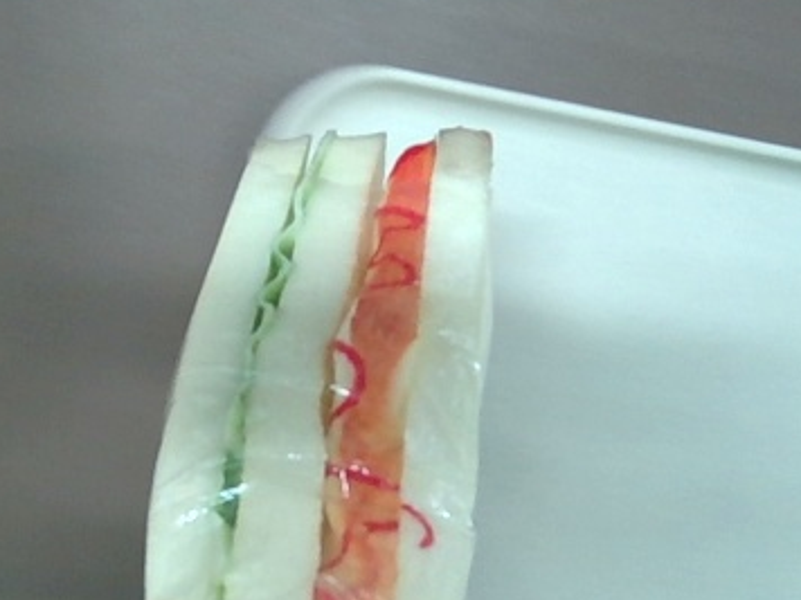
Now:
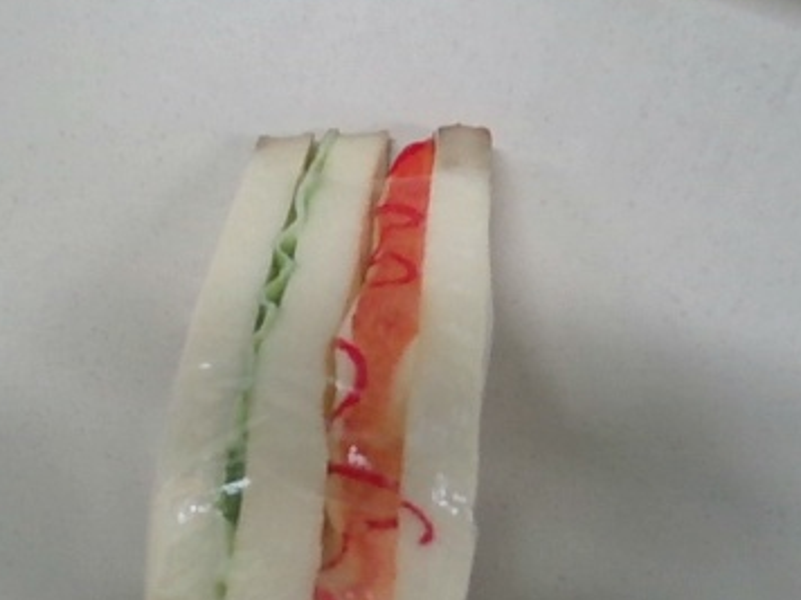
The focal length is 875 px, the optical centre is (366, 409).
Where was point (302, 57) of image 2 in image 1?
[694, 283]
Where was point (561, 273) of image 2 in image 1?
out of view
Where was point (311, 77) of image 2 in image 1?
[700, 295]
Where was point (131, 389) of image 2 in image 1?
[570, 514]
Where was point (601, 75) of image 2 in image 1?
out of view
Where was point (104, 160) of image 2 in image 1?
[554, 364]
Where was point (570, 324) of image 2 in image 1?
out of view
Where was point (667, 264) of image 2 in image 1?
out of view
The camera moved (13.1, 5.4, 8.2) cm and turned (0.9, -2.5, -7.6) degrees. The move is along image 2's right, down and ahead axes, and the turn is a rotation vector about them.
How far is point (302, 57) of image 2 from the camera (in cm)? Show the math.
In image 1: (694, 283)
Lens distortion: small
With the camera's turn undone = (694, 283) rotated by (-0.9, 2.5, 7.6) degrees = (751, 343)
Shift in x = 751 - 302 = 449 px
Pixels from centre = 751 - 366 = 385 px
Depth = (focal length * move right - pixels from centre * move ahead) / shift = (875 * 13.1 - 385 * 8.2) / 449 = (11462.5 - 3157) / 449 = 8305.5 / 449 = 18.5 cm
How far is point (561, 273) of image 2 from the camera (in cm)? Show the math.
In image 1: out of view, so can't triangulate
Depth by eye: about 19.1 cm
